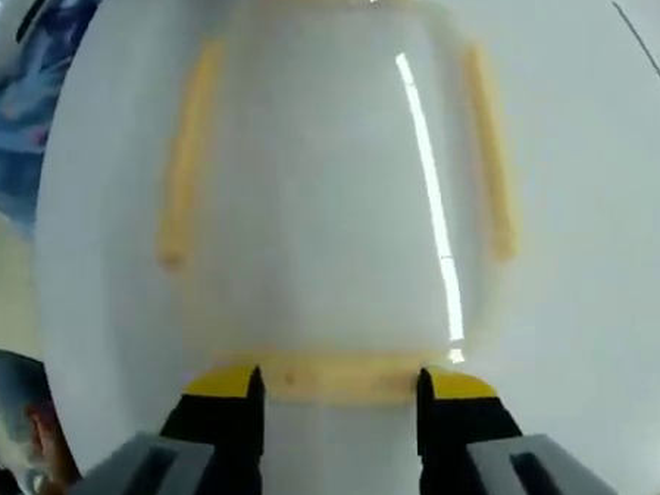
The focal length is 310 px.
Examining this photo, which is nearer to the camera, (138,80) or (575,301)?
(575,301)

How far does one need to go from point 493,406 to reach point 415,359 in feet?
0.158

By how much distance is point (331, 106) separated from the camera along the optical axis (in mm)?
136

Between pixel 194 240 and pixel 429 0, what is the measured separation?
0.201 metres

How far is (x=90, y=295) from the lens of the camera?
0.424 feet

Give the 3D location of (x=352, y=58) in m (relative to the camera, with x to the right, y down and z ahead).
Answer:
(0.011, -0.099, 0.139)

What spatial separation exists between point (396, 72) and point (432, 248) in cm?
9.1

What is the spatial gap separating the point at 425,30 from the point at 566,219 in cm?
13.3

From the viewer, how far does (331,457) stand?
11.6 centimetres

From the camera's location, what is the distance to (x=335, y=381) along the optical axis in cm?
12.1

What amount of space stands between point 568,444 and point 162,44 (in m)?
0.349

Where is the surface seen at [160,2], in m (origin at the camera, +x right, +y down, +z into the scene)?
(-0.135, -0.189, 0.156)

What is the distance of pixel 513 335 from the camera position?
12.0 cm

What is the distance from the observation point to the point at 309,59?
0.459 ft

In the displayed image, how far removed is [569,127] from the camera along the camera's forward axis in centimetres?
13.1

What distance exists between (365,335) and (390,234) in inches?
1.70

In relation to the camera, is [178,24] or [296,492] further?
[178,24]

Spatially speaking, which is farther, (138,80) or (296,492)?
(138,80)

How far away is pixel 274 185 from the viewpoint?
132 mm

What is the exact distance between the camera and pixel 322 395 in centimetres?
12.0

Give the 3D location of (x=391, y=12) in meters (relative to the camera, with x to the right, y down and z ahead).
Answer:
(0.036, -0.141, 0.144)
